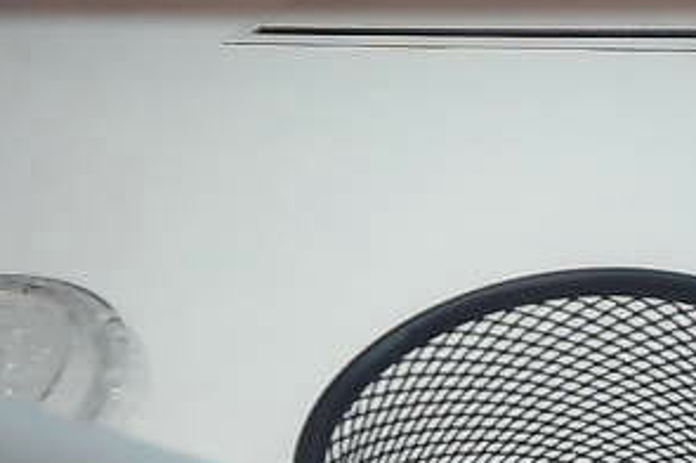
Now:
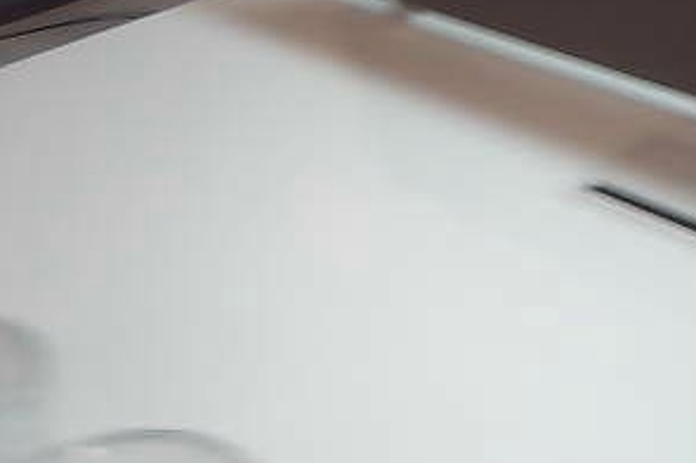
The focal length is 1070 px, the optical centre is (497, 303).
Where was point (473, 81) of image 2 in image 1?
out of view
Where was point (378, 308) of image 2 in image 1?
[42, 158]
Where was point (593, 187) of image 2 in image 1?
[266, 31]
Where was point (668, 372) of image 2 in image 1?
[366, 124]
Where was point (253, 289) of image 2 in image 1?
out of view
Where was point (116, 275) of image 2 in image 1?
out of view
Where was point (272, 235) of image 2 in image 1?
out of view
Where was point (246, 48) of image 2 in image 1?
out of view
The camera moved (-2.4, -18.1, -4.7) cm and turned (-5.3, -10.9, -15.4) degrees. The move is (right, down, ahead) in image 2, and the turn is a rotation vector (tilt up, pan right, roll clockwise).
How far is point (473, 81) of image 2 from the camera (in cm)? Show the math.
Same point in image 1: out of view, so can't triangulate
Depth by eye ≈ 89.6 cm
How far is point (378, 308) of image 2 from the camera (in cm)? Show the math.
Same point in image 1: (42, 158)
Lens distortion: small
With the camera's turn undone = (42, 158) rotated by (5.3, 10.9, 15.4) degrees = (322, -18)
Parallax in y = -18 − 308 = -326 px
Pixels from centre = -18 − 303 = -321 px
Depth = (focal length × move down − pixels from centre × move ahead) ÷ parallax = (1070 × (-18.1) − (-321) × (-4.7)) ÷ (-326) = (-19367 − 1508.7) ÷ (-326) = -20875.7 ÷ (-326) = 64.0 cm
